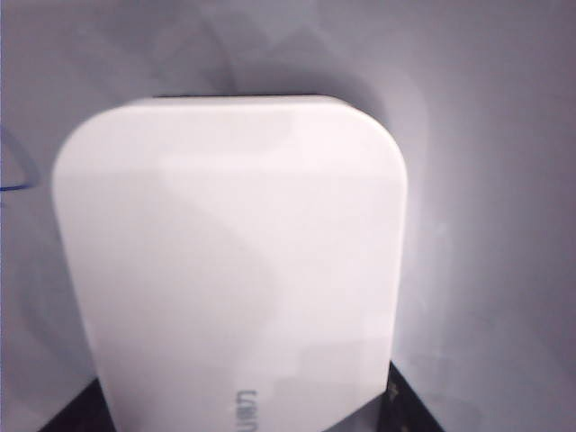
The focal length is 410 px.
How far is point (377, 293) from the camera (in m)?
0.08
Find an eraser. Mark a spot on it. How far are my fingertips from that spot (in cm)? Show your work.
Where the fingertips would meet: at (254, 374), depth ≈ 9.6 cm
Eraser: at (235, 270), depth ≈ 7.7 cm
Forward = object depth − fingertip depth = 7.7 − 9.6 = -1.9 cm
Right of the fingertips ≈ -0.2 cm
Down from the fingertips ≈ -2.7 cm
Straight-line distance = √(forward² + right² + down²) = √((-1.9)² + (-0.2)² + (-2.7)²) = 3.3 cm
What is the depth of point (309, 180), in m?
0.07
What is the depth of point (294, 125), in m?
0.07
